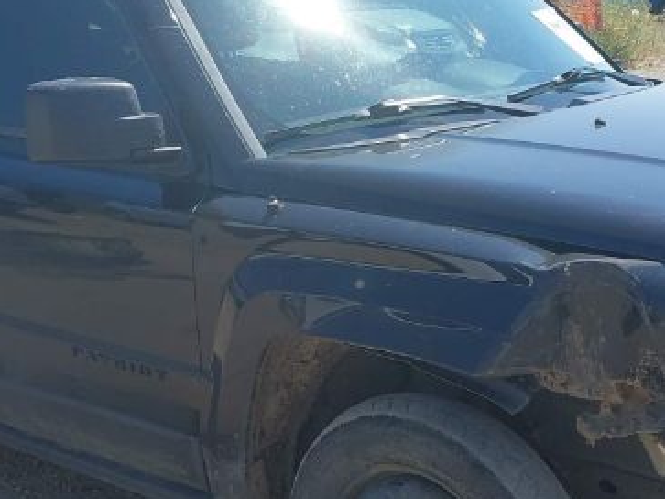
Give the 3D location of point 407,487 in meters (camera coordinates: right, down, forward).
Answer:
(0.18, 0.58, 3.13)

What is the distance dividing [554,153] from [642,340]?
2.53 feet

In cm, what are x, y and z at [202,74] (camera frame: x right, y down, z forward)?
(-35, -47, 350)

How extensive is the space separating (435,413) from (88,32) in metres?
1.61

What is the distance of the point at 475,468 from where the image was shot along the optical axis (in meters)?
2.93

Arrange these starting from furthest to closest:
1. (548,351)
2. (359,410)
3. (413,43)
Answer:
(413,43), (359,410), (548,351)

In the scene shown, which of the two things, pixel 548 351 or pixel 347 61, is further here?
pixel 347 61

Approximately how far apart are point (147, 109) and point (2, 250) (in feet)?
2.44

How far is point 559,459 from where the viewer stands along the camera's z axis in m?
3.16

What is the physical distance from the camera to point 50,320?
3.89 meters

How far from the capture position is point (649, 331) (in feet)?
8.54

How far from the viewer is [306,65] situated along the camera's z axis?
368cm

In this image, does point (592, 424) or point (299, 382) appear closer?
point (592, 424)

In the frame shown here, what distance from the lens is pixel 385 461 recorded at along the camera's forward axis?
3116 mm

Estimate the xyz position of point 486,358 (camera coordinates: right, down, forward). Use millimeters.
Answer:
(332, 235, 2788)

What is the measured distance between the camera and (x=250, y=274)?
3.26m

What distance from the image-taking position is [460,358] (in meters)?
2.83

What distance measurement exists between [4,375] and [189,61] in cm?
127

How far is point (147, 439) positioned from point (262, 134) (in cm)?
95

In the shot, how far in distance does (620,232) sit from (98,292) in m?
1.60

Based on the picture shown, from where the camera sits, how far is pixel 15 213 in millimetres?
3908

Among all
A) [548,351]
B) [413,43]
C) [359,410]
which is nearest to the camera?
[548,351]
